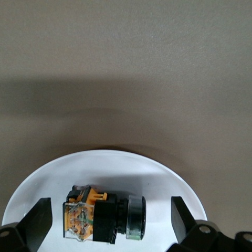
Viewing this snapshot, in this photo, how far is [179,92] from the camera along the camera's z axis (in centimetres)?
16.7

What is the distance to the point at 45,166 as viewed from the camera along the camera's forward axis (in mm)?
163

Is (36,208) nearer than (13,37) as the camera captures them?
Yes

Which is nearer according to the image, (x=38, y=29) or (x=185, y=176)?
(x=38, y=29)

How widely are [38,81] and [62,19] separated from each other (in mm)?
51

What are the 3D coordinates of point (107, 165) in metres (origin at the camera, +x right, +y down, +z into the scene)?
(-0.016, 0.033, 0.171)

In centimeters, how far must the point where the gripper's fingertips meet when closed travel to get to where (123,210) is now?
1.3

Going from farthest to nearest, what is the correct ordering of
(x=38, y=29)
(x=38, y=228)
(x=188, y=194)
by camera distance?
(x=188, y=194) → (x=38, y=29) → (x=38, y=228)

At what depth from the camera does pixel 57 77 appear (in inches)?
6.37

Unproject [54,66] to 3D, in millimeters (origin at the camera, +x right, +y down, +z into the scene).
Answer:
(-57, -47, 159)

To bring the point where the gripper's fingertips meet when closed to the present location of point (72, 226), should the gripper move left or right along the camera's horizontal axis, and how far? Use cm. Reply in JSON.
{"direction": "left", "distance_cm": 3.1}

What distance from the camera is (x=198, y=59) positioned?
0.160 meters

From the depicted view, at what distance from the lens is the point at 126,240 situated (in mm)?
199

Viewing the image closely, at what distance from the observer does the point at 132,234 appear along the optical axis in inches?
6.27

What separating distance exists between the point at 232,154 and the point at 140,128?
86 mm

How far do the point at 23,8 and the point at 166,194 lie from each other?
190 mm

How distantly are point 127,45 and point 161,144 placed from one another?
0.284ft

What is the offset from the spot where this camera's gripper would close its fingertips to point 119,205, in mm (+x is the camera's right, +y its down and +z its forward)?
(7, 6, 4)

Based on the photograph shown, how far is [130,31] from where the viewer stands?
0.506ft

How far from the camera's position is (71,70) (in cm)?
16.0

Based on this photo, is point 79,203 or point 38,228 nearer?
point 38,228

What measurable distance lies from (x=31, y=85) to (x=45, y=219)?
10.2 cm

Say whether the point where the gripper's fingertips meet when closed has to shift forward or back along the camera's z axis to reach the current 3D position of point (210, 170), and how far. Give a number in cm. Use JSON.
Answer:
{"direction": "forward", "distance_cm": 2.1}

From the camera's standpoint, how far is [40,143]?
0.576ft

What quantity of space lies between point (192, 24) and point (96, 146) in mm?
124

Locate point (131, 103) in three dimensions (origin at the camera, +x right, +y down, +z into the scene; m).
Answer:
(0.005, -0.018, 0.168)

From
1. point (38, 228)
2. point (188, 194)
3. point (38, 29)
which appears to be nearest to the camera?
point (38, 228)
